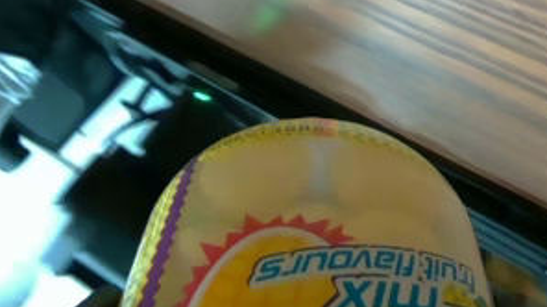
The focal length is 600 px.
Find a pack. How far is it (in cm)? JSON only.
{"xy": [318, 300], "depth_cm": 6.8}
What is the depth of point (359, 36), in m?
0.27
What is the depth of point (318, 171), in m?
0.08
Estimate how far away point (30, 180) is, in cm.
289.3
